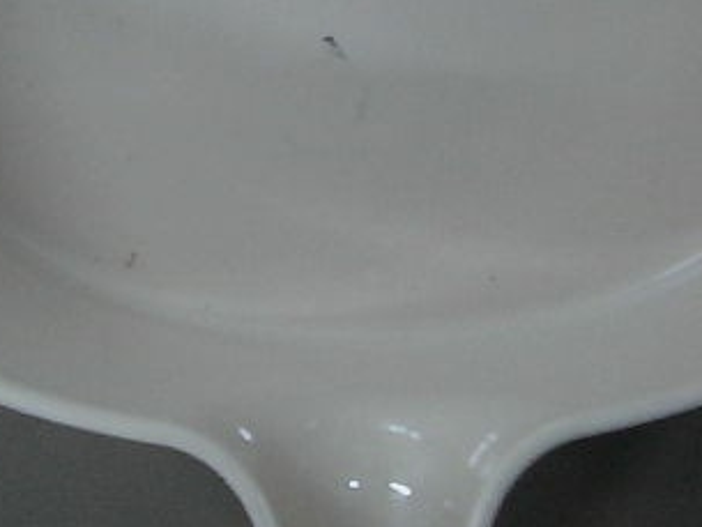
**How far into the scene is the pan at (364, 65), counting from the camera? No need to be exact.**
20 centimeters

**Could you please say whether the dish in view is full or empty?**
It looks empty apart from a few small dark specks or marks.

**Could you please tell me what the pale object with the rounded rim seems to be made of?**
Glazed ceramic or enamel

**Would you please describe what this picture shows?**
A close-up of a shiny, off-white shallow dish or pan with a handle-like extension at the bottom, a few small dark marks on its surface, and a dark grey background.

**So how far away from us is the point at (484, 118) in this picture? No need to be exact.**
20 centimeters

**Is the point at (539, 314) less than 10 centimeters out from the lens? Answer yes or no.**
no

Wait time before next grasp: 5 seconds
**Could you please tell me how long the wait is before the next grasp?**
The wait before the next grasp is 5 seconds.

